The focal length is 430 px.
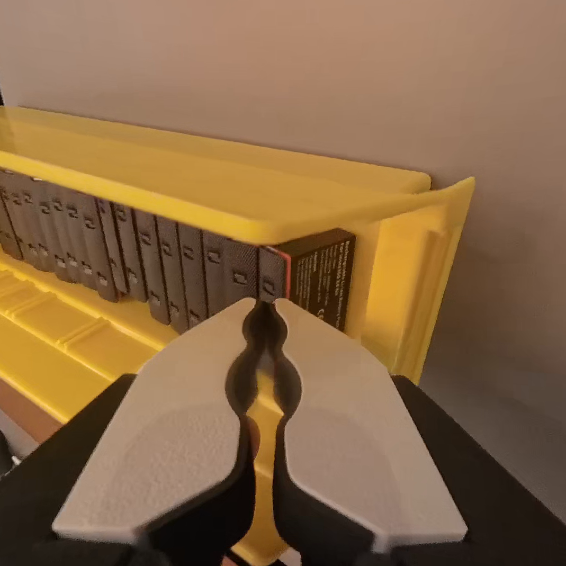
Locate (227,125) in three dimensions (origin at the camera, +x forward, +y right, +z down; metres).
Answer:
(0.194, -0.024, -0.066)

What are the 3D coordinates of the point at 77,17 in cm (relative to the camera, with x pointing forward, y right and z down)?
(22.1, -10.0, -12.6)

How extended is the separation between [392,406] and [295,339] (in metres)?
0.030

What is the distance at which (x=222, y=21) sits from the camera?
178mm

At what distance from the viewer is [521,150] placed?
137 mm

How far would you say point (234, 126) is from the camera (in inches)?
7.58

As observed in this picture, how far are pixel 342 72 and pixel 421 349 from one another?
99mm

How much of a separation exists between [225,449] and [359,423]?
2.6 centimetres

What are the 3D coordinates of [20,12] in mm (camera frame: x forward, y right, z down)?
(243, -140, -141)

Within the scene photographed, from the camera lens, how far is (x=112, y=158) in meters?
0.126

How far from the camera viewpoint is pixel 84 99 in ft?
0.791

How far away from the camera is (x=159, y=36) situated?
0.197 metres

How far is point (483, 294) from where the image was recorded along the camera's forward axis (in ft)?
0.516

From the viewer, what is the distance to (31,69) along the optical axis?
25.6cm

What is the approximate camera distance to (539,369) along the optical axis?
0.155 meters
